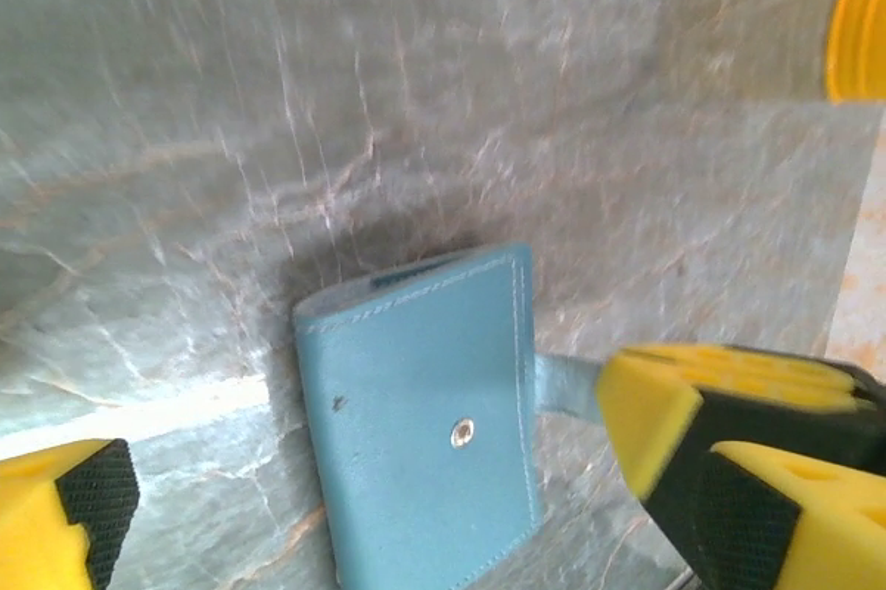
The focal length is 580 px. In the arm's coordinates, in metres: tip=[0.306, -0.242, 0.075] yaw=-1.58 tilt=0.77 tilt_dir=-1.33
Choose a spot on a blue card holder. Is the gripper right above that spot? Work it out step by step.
Blue card holder: at (416, 351)
Where the gripper would land: (235, 348)
Offset right in the image ≈ 0.040 m
Offset up in the image ≈ -0.008 m
Image right, in the arm's axes = (cos(yaw), sin(yaw)) = (cos(-1.58), sin(-1.58)) = (-0.009, -1.000)
Image up, in the arm's axes = (-sin(yaw), cos(yaw)) = (1.000, -0.009)
Move = offset right × image right + offset up × image up = 0.040 × (-0.009, -1.000) + (-0.008) × (1.000, -0.009) = (-0.008, -0.040) m
Goal = tip + move = (0.306, -0.242) + (-0.008, -0.040) = (0.298, -0.282) m
Distance to move = √((-0.008)² + (-0.040)²) = 0.041 m
Lined up (within 0.02 m)? 0.041 ≥ 0.02, so no
